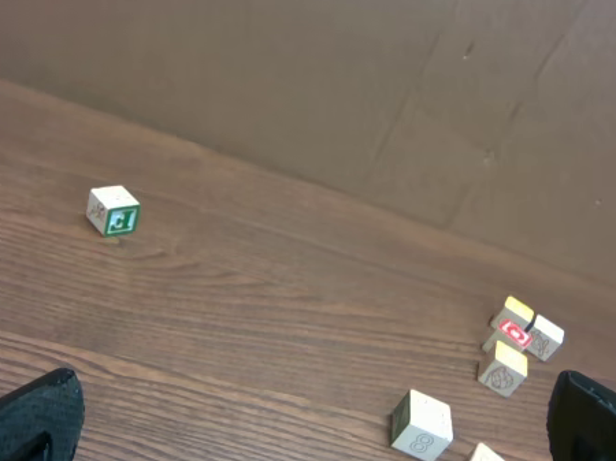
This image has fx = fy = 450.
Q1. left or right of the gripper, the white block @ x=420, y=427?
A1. right

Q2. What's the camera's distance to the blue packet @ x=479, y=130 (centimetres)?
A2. not in view

